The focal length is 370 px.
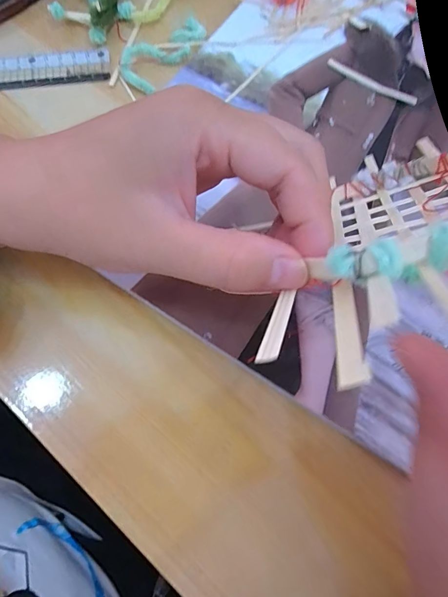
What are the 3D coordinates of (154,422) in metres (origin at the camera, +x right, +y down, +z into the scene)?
(-0.038, 0.068, 0.200)

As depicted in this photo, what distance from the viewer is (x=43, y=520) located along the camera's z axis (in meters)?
0.25

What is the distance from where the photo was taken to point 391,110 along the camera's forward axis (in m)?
0.26

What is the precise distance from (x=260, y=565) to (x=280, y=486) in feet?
0.12

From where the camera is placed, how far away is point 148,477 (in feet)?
0.63

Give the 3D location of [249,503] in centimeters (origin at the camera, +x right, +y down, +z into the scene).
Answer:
(1.3, 10.7, 19.2)

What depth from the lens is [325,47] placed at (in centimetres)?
27.0

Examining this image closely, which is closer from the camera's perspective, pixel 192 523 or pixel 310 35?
pixel 192 523

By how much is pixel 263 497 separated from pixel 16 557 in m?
0.16

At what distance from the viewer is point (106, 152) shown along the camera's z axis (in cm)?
12.5

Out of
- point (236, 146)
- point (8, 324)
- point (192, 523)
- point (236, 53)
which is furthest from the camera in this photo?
point (236, 53)

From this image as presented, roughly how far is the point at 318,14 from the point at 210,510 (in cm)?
34.5

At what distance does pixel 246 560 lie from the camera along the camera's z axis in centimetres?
18.3

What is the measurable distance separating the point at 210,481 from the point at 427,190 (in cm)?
21.4

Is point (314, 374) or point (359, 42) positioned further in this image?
point (359, 42)

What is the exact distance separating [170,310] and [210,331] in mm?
26

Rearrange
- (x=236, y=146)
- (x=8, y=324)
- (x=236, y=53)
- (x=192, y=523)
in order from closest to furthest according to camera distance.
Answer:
(x=236, y=146)
(x=192, y=523)
(x=8, y=324)
(x=236, y=53)

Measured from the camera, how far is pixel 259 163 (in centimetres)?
12.4

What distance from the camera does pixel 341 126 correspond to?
251 millimetres

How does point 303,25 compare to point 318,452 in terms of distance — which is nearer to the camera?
point 318,452

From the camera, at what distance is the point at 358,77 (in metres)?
0.26

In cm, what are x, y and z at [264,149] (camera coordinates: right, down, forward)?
(1.3, -4.9, 12.2)

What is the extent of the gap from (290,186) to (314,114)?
16.0 cm
